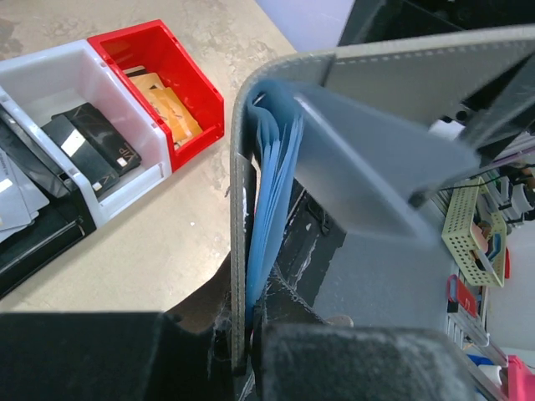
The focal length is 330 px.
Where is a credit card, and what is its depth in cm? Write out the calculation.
Position in the image: (97, 170)
Edge pixels: (53, 119), (110, 187)
Apparent size = sqrt((110 - 53)^2 + (187 - 119)^2) = 89 px
Actual size ≈ 10.4 cm
Depth = focal length * actual size / apparent size = 330 * 10.4 / 89 = 38.6 cm
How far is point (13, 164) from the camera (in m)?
0.342
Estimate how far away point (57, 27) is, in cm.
43.9
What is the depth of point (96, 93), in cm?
40.7
